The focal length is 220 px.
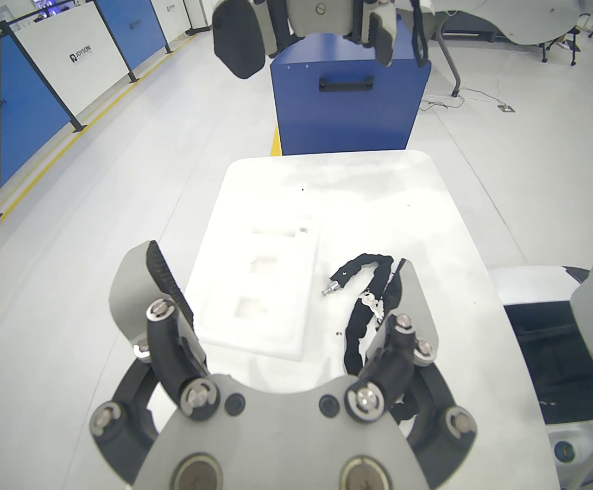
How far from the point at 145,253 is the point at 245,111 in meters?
2.518

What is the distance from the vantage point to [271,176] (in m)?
0.641

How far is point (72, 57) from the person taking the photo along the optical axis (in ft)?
7.582

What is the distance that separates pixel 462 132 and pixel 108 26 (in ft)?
14.786

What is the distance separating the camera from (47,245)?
1474 mm

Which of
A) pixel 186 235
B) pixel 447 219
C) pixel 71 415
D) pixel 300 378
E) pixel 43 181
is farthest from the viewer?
pixel 43 181

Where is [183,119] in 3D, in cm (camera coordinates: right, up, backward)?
(-105.7, 135.5, -226.7)

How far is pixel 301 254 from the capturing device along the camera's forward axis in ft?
1.451

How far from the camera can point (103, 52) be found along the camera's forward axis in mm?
2714

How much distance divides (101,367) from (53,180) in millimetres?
2059

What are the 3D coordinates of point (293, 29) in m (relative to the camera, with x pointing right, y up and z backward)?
(0.009, 0.193, -0.184)

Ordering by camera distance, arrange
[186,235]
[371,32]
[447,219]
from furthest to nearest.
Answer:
[186,235] > [447,219] > [371,32]

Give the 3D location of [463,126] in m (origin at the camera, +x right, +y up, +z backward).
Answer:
(1.456, 0.990, -1.697)

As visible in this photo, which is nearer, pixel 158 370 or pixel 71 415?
pixel 158 370

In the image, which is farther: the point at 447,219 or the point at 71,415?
the point at 71,415

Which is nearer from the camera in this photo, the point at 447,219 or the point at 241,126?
the point at 447,219

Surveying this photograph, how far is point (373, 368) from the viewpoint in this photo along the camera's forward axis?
7.2cm

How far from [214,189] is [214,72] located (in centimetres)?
254.6

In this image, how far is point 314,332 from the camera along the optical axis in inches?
15.07

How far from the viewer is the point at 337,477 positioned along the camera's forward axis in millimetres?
46

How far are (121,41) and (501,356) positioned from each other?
16.349ft

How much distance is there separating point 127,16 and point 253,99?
2883 millimetres

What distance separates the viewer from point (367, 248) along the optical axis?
1.552 ft
